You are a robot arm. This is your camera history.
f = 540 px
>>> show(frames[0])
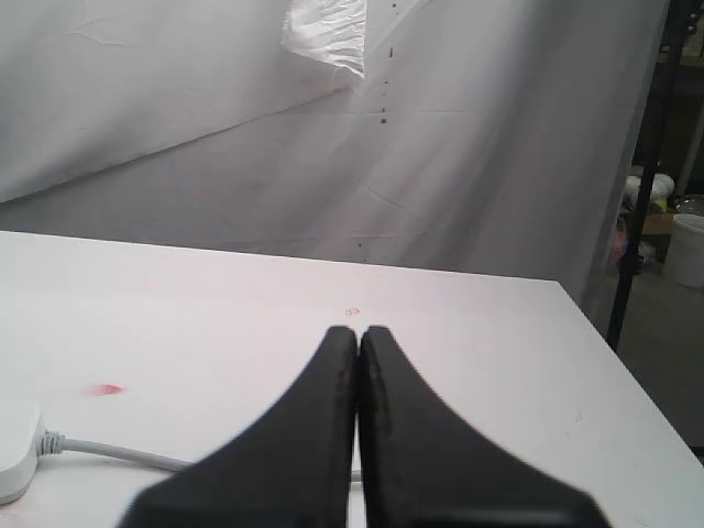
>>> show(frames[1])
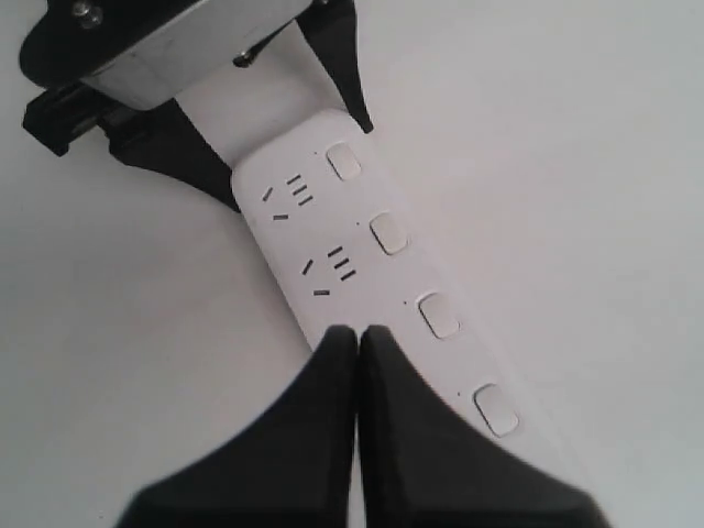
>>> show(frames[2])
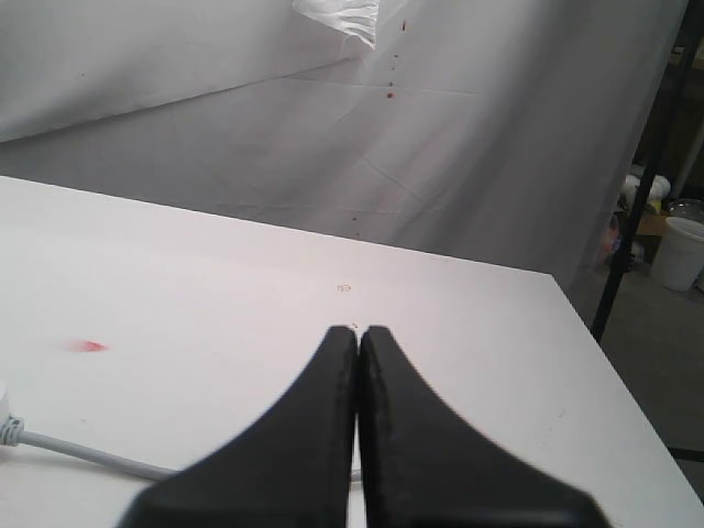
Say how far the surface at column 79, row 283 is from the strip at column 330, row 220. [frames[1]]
Around 14.7 centimetres.

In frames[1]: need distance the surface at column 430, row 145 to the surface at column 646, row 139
Around 10.4 centimetres.

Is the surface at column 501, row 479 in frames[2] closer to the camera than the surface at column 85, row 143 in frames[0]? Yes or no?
Yes.

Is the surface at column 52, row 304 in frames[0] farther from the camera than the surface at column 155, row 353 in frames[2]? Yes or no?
Yes.

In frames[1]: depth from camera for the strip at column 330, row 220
Around 24.6 centimetres.

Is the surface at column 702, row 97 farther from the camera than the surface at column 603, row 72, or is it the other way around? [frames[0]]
The surface at column 702, row 97.

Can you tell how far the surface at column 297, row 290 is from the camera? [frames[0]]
Around 62.8 centimetres.

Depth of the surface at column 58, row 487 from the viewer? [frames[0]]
Around 34.6 centimetres.

